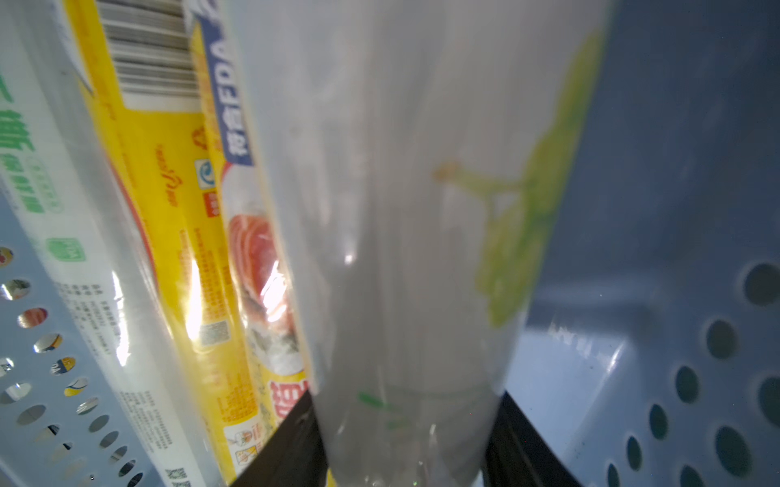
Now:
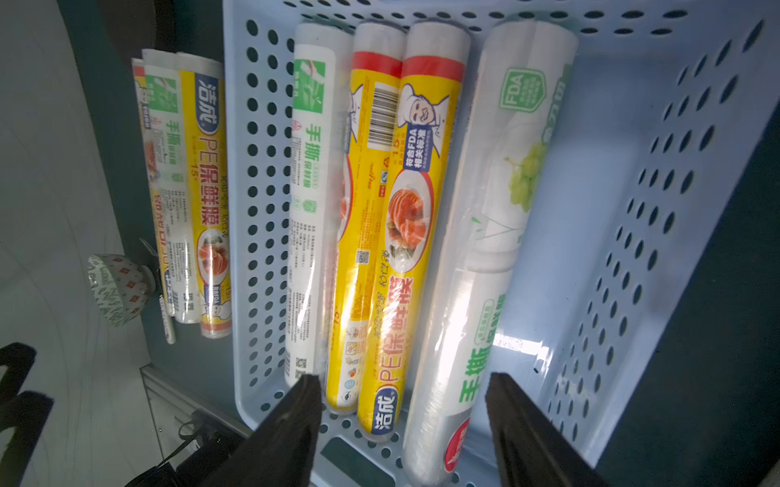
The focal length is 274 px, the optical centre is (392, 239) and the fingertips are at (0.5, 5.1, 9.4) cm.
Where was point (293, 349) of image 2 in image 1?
[156, 460]
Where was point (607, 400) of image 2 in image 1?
out of view
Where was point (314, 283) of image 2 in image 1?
[145, 374]
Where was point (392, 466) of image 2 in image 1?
out of view
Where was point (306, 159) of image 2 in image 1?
[1, 151]
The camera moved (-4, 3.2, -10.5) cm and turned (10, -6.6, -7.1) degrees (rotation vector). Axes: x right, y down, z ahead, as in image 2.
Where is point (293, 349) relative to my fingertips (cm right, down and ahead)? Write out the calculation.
In image 1: (156, 460)
Lens distortion: small
With the camera's turn undone = (156, 460) rotated by (-10, 6.6, 7.1) degrees = (147, 490)
Parallax in x = 147 - 293 = -146 px
Pixels from centre = 147 - 392 = -245 px
Depth = (focal length * move right - pixels from centre * move ahead) / parallax = (274 * (-4) - (-245) * (-10.5)) / (-146) = (-1096 - 2572.5) / (-146) = -3668.5 / (-146) = 25.1 cm
Right of the camera ~ -9.0 cm
Down from the camera ~ 9.4 cm
Offset = (right, down, depth) - fingertips = (-9.0, 9.4, 25.1) - (0.5, 5.1, 9.4) = (-9.5, 4.3, 15.7) cm
Is that point where the fingertips would close? no
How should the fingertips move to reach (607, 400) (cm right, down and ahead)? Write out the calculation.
In image 1: out of view, so can't triangulate
Depth ~ 12.1 cm
Right of the camera ~ 9.5 cm
Down from the camera ~ 6.7 cm
Offset = (right, down, depth) - fingertips = (9.5, 6.7, 12.1) - (0.5, 5.1, 9.4) = (9.0, 1.6, 2.7) cm
Is that point where the fingertips would close? no
